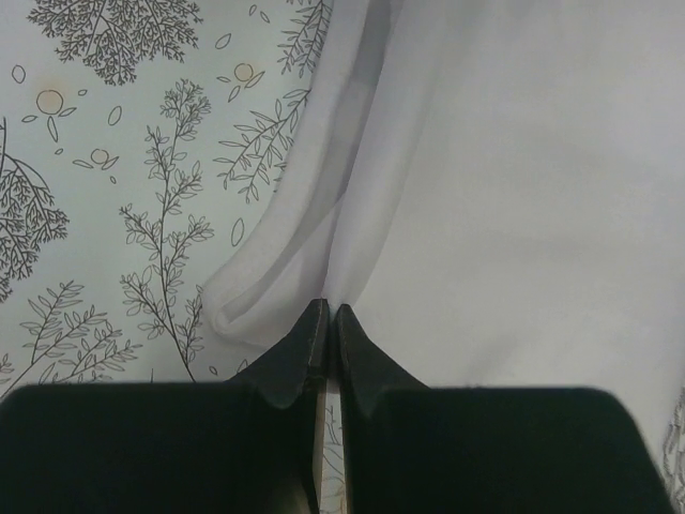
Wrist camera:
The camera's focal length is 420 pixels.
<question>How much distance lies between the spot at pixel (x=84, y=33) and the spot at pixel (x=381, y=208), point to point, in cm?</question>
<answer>12.9cm</answer>
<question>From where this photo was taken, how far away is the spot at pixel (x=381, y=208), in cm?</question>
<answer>15.5cm</answer>
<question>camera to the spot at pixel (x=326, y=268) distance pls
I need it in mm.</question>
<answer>162mm</answer>
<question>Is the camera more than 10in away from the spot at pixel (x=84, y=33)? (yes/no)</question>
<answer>No</answer>
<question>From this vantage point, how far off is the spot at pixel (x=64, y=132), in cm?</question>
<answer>15.4cm</answer>
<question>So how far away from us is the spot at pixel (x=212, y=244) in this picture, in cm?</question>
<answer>16.6cm</answer>
